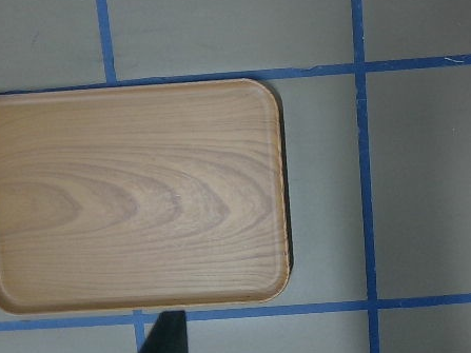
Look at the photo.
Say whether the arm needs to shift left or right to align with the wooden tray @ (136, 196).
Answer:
left
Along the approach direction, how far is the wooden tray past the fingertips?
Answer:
about 0.330 m
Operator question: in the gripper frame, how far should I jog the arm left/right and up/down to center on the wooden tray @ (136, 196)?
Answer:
left 0.175 m / down 0.031 m
